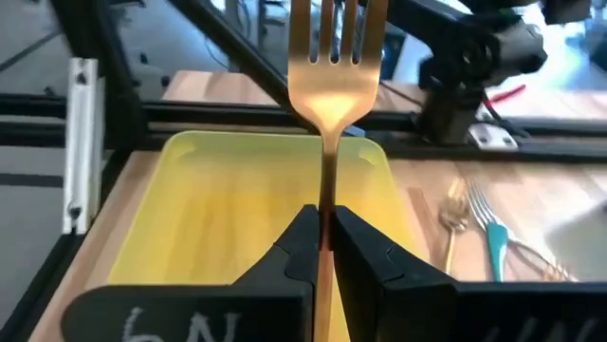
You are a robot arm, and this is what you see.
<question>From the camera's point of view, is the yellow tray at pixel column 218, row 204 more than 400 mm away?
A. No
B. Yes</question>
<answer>A. No</answer>
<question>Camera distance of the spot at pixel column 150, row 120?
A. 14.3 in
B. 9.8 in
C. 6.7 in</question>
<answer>A. 14.3 in</answer>
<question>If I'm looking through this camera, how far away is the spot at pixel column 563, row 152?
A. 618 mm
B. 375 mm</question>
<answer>B. 375 mm</answer>
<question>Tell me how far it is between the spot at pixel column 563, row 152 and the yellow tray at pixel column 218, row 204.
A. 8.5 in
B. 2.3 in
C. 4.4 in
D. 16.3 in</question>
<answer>D. 16.3 in</answer>
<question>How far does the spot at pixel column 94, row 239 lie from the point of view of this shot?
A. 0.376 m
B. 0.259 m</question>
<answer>B. 0.259 m</answer>
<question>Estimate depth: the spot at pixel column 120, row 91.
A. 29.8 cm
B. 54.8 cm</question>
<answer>A. 29.8 cm</answer>
